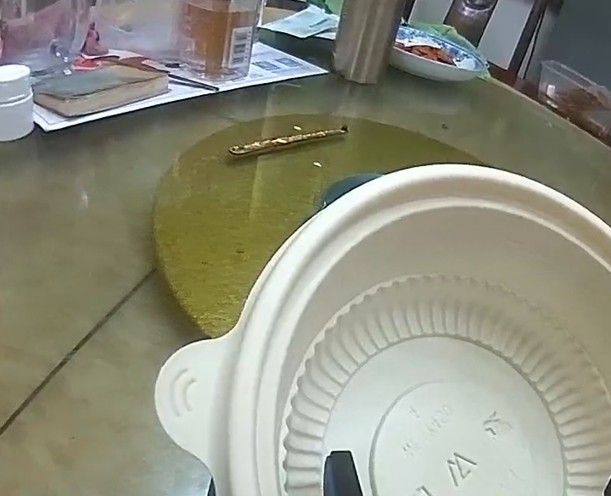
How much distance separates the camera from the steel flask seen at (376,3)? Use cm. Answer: 50.4 cm
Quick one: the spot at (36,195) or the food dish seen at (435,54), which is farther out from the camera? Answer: the food dish seen at (435,54)
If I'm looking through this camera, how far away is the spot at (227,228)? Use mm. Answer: 307 mm
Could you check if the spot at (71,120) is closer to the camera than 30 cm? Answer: no
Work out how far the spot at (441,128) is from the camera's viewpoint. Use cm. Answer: 53.7 cm
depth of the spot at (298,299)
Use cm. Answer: 10.6 cm
